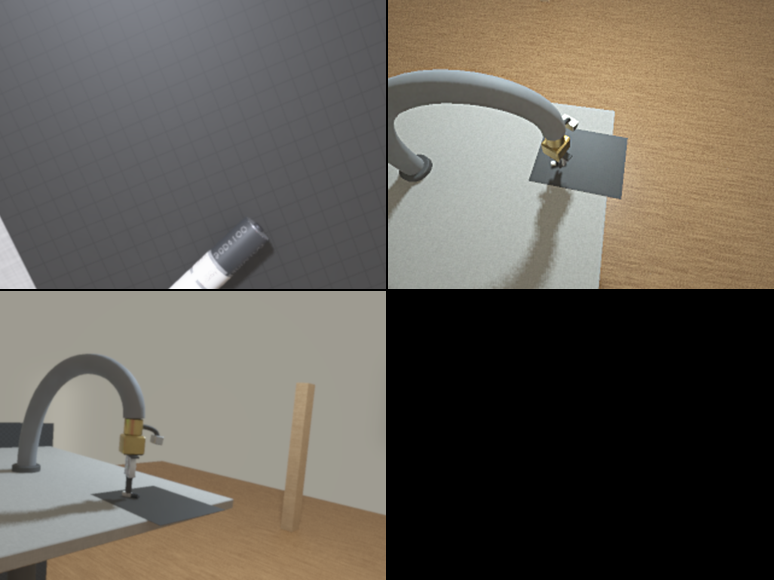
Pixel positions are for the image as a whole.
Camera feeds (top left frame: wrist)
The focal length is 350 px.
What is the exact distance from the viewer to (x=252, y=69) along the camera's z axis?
0.148m

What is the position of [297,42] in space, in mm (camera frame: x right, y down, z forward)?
(44, -42, 146)

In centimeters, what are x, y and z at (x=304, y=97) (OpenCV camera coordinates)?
(4.7, -2.0, 14.6)

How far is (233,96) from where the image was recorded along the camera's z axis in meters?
0.149

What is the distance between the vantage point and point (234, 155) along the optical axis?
0.150m

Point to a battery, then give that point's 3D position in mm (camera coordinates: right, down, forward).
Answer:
(215, 268), at (9, 51, 139)

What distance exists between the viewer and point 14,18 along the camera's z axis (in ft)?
0.512

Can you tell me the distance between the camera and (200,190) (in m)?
0.152

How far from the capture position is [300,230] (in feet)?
0.488

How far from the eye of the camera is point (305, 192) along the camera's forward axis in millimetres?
148

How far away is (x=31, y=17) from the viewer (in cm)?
15.5

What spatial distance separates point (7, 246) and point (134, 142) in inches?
2.97
